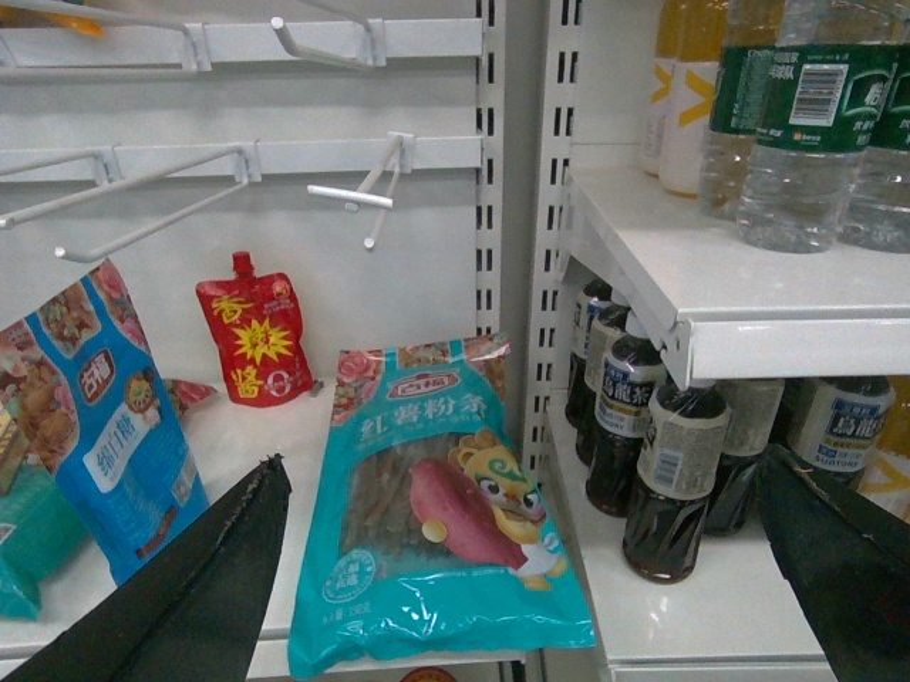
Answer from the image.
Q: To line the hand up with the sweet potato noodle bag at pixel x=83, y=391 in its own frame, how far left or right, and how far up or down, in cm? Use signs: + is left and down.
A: (+25.4, +13.7)
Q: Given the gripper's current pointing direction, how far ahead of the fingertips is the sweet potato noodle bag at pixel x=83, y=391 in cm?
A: 22.8
